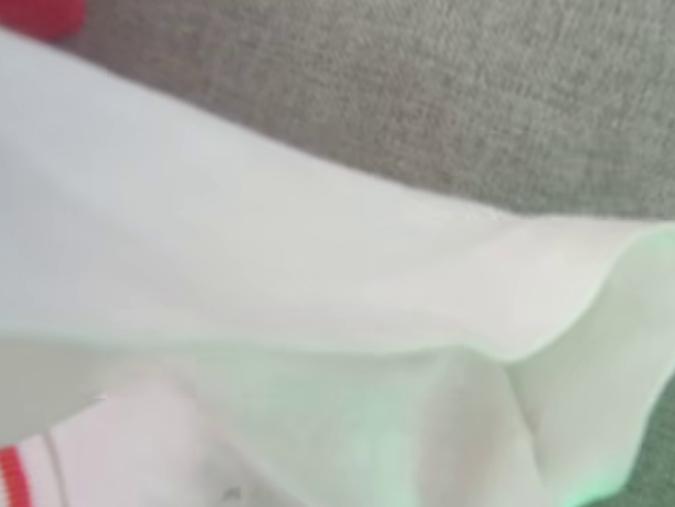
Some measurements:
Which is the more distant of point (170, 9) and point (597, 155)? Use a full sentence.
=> Looking at point (170, 9) and point (597, 155), the one further back is point (170, 9).
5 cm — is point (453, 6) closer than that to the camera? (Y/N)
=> N
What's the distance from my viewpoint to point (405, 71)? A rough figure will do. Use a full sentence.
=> The z-distance from the camera to point (405, 71) is 10 cm.
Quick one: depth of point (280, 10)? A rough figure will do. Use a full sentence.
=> The depth of point (280, 10) is 11 cm.
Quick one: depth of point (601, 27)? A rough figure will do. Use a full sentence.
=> In camera coordinates, point (601, 27) has a depth of 9 cm.
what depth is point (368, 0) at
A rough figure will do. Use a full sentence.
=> Seen from the camera, point (368, 0) lies at a depth of 10 cm.
